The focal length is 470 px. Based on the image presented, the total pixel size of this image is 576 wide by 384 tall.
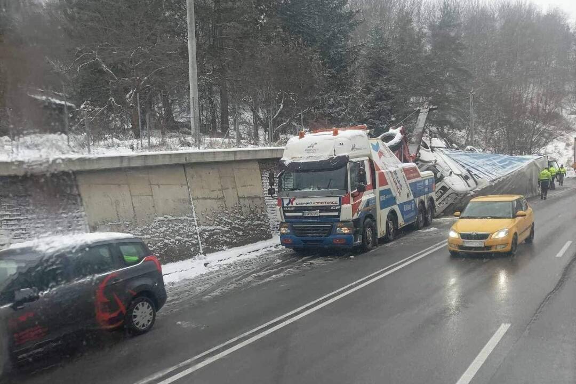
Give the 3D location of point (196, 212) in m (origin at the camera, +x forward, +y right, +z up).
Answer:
(14.13, -2.72, -0.60)

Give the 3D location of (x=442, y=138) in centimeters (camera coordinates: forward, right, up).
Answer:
(4234, 1383, 474)

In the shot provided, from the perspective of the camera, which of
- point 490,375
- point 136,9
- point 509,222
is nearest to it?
point 490,375

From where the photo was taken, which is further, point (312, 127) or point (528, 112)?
point (528, 112)

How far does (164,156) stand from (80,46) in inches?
169

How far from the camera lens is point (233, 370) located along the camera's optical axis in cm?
567

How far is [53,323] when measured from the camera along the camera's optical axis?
6.15 metres

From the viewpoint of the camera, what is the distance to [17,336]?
5.71 meters

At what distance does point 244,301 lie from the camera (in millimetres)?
9109

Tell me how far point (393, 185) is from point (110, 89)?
10.1 m

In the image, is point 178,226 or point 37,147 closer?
point 37,147

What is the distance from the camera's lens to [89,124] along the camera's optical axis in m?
11.0

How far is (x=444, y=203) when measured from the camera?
21.6m

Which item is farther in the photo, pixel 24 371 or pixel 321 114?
pixel 321 114

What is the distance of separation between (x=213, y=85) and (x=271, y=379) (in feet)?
77.1

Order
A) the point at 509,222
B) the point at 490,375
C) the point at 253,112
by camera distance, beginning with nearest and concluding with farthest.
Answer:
1. the point at 490,375
2. the point at 509,222
3. the point at 253,112

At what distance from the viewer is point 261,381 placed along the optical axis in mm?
5328

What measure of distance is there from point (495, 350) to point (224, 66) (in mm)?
24125

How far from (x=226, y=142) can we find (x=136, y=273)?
10.3 m

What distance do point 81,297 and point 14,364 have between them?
109 centimetres

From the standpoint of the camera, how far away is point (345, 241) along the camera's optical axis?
12.7m

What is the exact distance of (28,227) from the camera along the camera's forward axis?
1018 cm

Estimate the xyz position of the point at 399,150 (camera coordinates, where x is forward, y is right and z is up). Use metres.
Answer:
(18.44, 4.32, 1.61)
